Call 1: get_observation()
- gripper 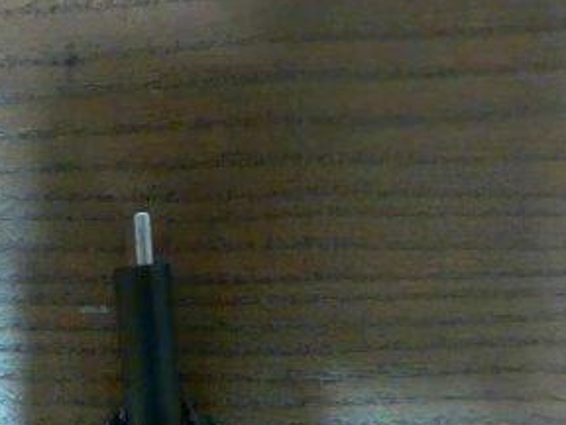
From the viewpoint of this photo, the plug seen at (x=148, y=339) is 8.2 centimeters away.
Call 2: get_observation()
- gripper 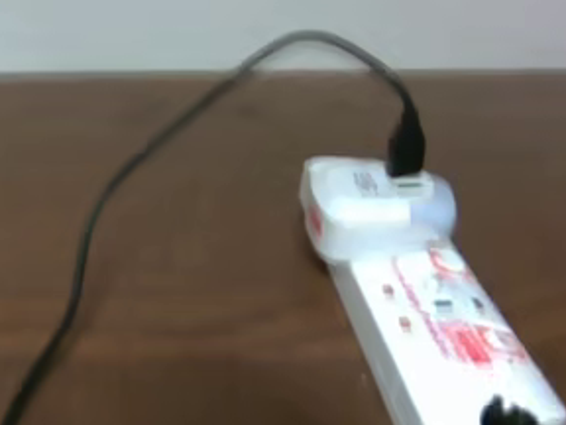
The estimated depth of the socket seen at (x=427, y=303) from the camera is 31.4 centimeters.
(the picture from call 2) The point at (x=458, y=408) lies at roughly 26.7 centimeters from the camera.
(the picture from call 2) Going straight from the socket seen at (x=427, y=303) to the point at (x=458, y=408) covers 5.9 centimeters.
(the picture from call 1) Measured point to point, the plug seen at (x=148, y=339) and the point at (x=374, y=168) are 3.8 centimeters apart.
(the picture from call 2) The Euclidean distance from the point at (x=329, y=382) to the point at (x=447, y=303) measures 6.6 centimeters.
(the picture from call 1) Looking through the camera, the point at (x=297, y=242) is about 9.1 centimeters away.
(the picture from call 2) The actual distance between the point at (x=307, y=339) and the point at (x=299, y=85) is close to 31.4 centimeters.
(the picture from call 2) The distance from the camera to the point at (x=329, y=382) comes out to 29.9 centimeters.
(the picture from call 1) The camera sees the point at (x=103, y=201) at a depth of 8.8 centimeters.
